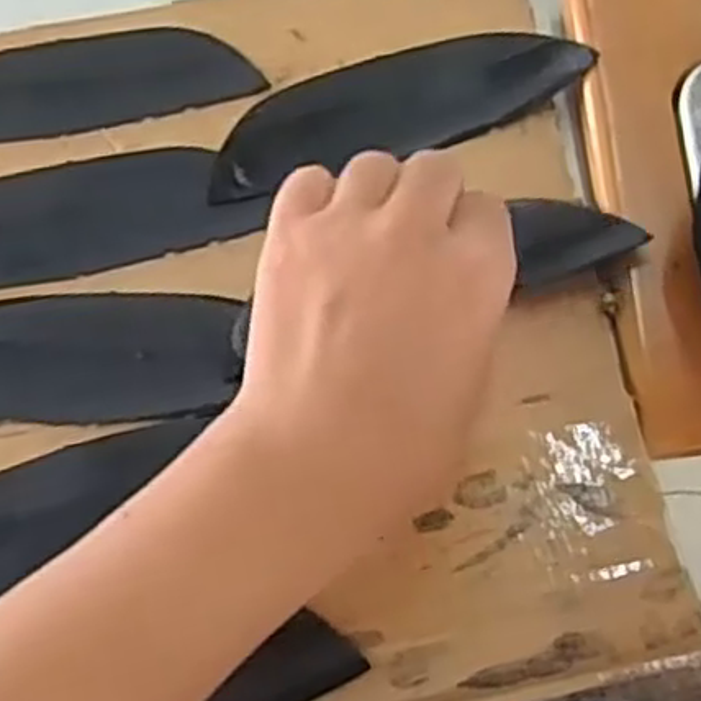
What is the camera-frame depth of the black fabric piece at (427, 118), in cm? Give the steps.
Edges: (214, 162), (596, 57)
Real size parallel to the image plane ≈ 14.8 cm
Size in pixels = √((596 - 214)² + (162 - 57)²) = 396 px
Focal length ≈ 1050 px
Distance = focal length · real size / size in pixels = 1050 · 14.8 / 396 = 39.2 cm
